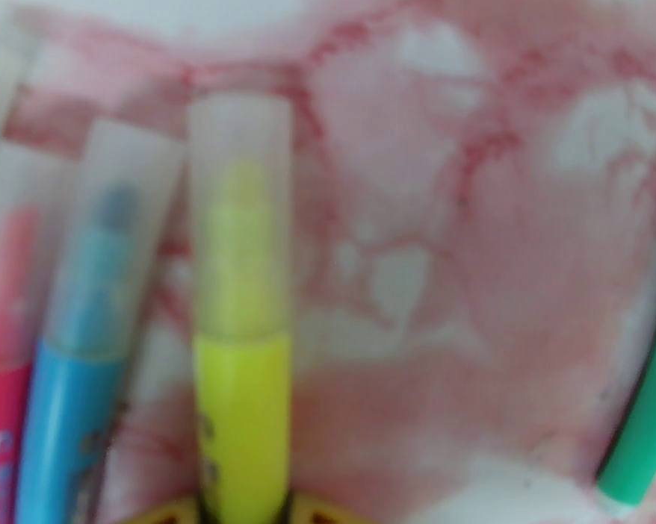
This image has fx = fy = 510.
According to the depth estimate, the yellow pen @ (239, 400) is seventy-two millimetres from the camera.
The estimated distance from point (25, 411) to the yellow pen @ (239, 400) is thirty-eight millimetres.
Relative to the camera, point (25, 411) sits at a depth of seventy-one millimetres.
